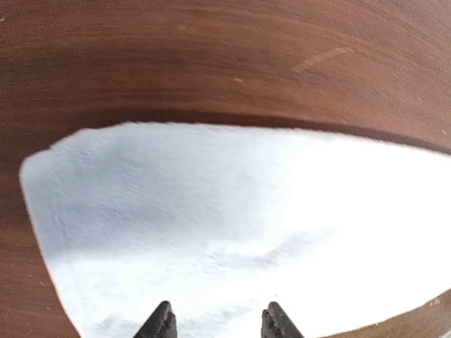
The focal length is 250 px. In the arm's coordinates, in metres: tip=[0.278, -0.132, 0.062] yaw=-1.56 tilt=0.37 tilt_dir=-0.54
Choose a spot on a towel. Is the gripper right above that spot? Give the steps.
Towel: at (217, 220)
Going straight down, the gripper lands at: (200, 263)
Gap right in the image: about 0.009 m
Gap up in the image: about 0.026 m
Image right, in the arm's axes = (cos(yaw), sin(yaw)) = (cos(-1.56), sin(-1.56)) = (0.011, -1.000)
Image up, in the arm's axes = (-sin(yaw), cos(yaw)) = (1.000, 0.011)
Move = gap right * image right + gap up * image up = 0.009 * (0.011, -1.000) + 0.026 * (1.000, 0.011) = (0.026, -0.009) m
Target = tip + move = (0.278, -0.132) + (0.026, -0.009) = (0.304, -0.141) m
Length of the move = sqrt(0.026^2 + (-0.009)^2) = 0.028 m
Lined up (within 0.02 m)? 0.028 >= 0.02, so no
